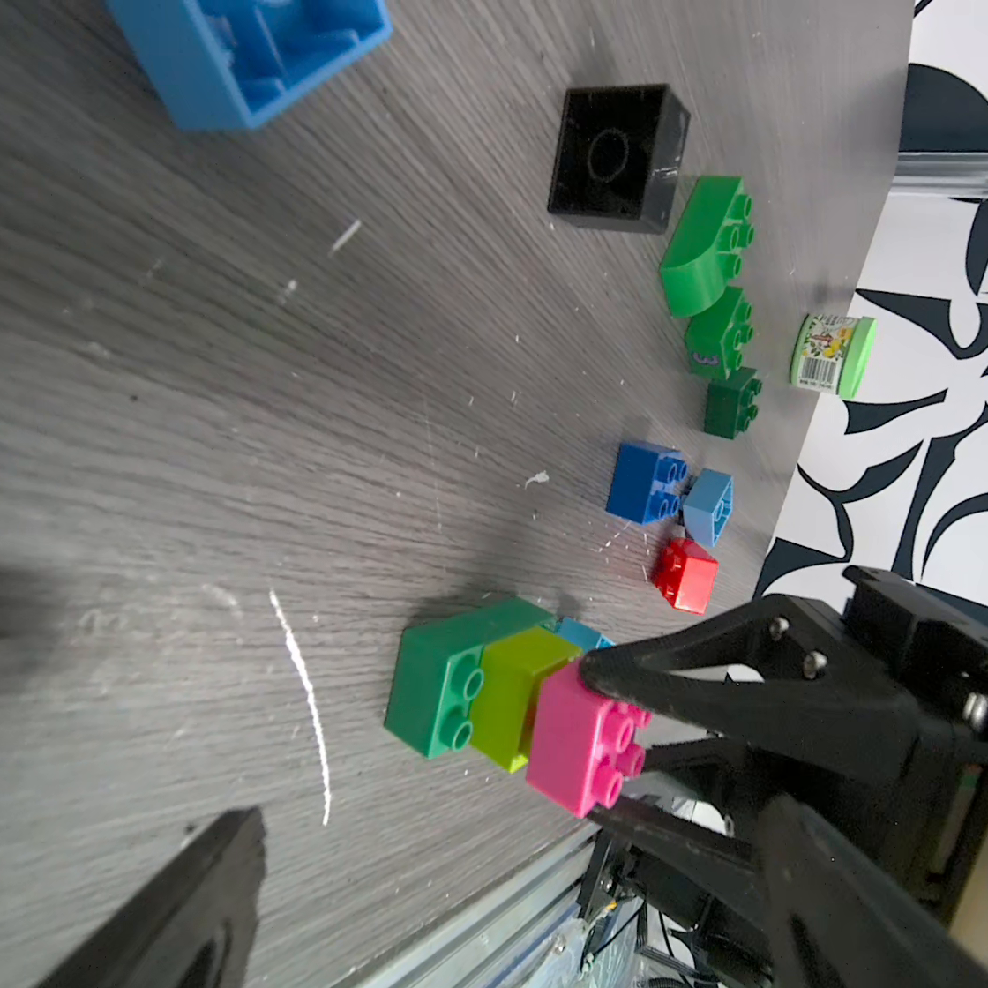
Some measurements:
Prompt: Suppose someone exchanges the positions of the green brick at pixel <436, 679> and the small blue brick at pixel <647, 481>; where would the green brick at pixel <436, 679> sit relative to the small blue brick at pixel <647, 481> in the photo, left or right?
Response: right

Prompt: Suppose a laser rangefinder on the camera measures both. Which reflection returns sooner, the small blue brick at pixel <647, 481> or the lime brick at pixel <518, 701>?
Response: the lime brick

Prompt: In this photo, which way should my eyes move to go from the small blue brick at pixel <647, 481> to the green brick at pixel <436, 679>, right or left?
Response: left

